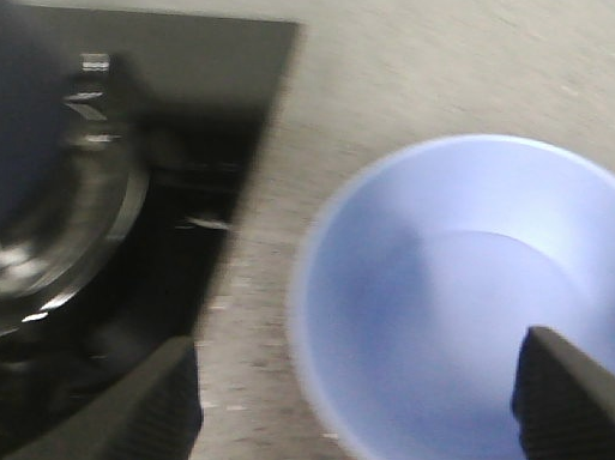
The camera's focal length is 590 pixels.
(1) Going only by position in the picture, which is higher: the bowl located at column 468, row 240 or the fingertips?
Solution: the bowl located at column 468, row 240
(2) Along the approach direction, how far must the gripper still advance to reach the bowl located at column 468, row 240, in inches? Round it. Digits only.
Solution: 7
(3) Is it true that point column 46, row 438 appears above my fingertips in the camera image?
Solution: no
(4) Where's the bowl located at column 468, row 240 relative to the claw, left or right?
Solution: right
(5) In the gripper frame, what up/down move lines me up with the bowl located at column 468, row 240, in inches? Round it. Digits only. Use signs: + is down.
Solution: 2
